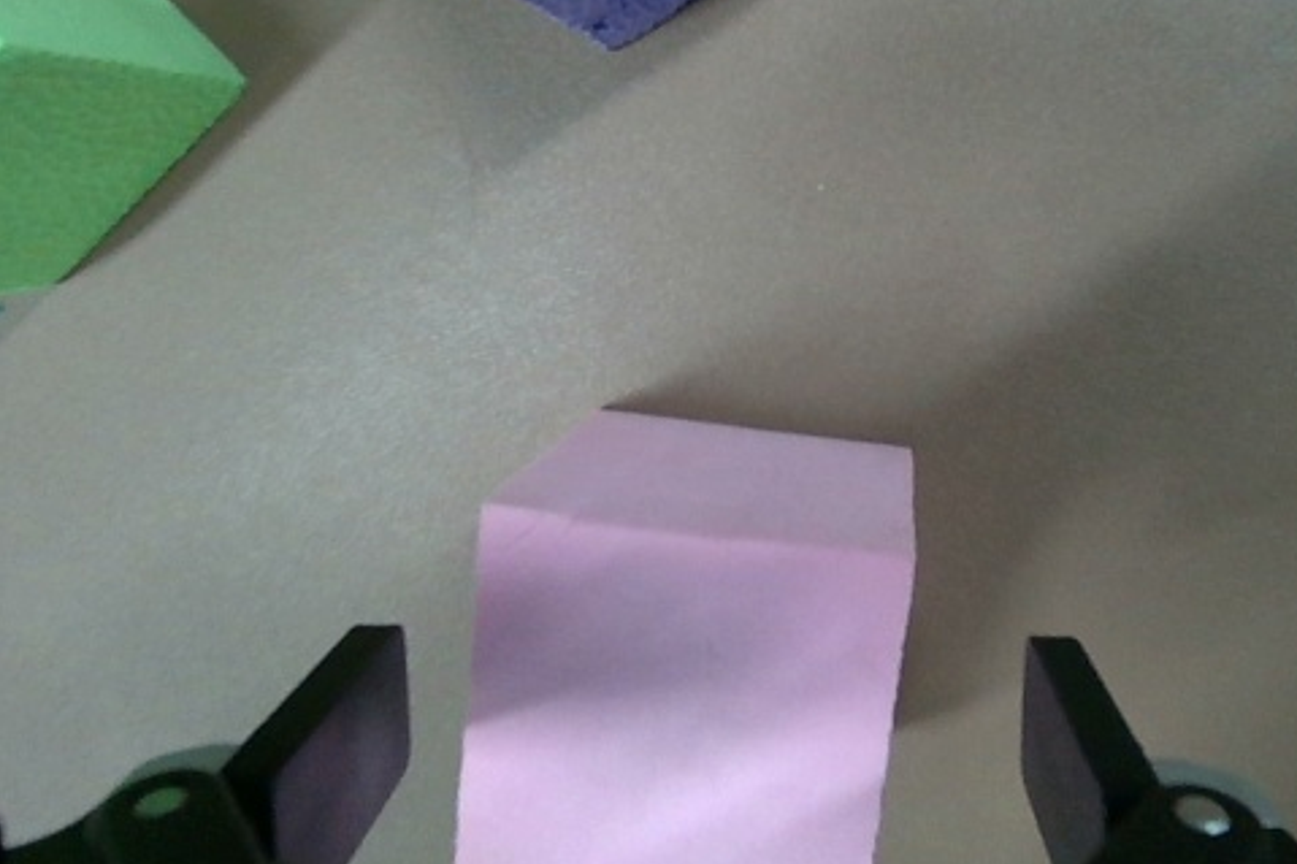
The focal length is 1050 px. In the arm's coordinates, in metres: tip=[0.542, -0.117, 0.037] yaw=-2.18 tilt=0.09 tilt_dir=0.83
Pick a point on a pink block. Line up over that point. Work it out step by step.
Pink block: pixel (699, 583)
Going straight down, the gripper lands at: (717, 687)
Error right in the image ≈ 0.001 m
Error up in the image ≈ 0.024 m
Image right, in the arm's axes = (cos(yaw), sin(yaw)) = (cos(-2.18), sin(-2.18)) = (-0.572, -0.820)
Image up, in the arm's axes = (-sin(yaw), cos(yaw)) = (0.820, -0.572)
Move = error right × image right + error up × image up = 0.001 × (-0.572, -0.820) + 0.024 × (0.820, -0.572) = (0.019, -0.015) m
New position = tip + move = (0.542, -0.117) + (0.019, -0.015) = (0.561, -0.132) m
Distance to move = √(0.019² + (-0.015)²) = 0.024 m
Already lined up (within 0.02 m)? 0.024 ≥ 0.02, so no
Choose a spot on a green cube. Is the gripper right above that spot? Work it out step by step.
Green cube: pixel (60, 88)
Going straight down, the gripper lands at: (717, 687)
Error right in the image ≈ -0.100 m
Error up in the image ≈ 0.096 m
Image right, in the arm's axes = (cos(yaw), sin(yaw)) = (cos(-2.18), sin(-2.18)) = (-0.572, -0.820)
Image up, in the arm's axes = (-sin(yaw), cos(yaw)) = (0.820, -0.572)
Move = error right × image right + error up × image up = -0.100 × (-0.572, -0.820) + 0.096 × (0.820, -0.572) = (0.136, 0.027) m
New position = tip + move = (0.542, -0.117) + (0.136, 0.027) = (0.678, -0.090) m
Distance to move = √(0.136² + 0.027²) = 0.139 m
Lined up (within 0.02 m)? 0.139 ≥ 0.02, so no
